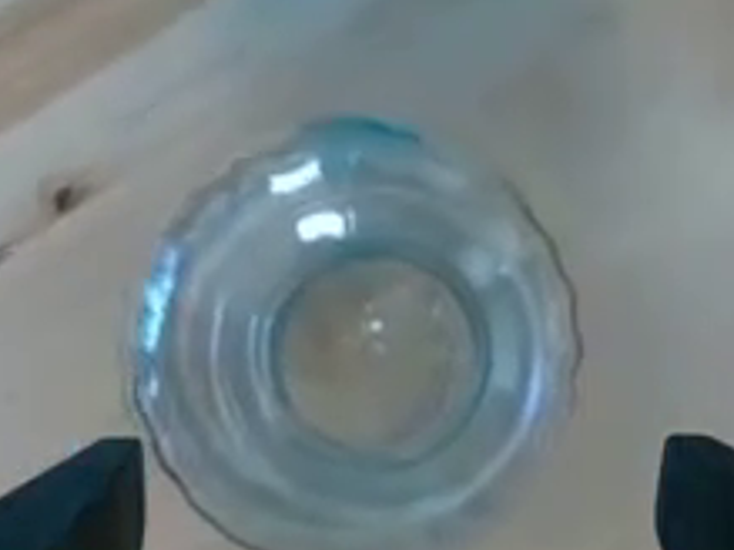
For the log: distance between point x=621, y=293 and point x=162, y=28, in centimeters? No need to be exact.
11 centimeters.
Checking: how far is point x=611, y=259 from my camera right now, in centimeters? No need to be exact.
22 centimeters.
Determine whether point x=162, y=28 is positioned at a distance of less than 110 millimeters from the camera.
No.
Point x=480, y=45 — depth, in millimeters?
219 millimeters.
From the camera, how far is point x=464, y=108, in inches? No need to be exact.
9 inches.
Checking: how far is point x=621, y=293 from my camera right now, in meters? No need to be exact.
0.22 meters.
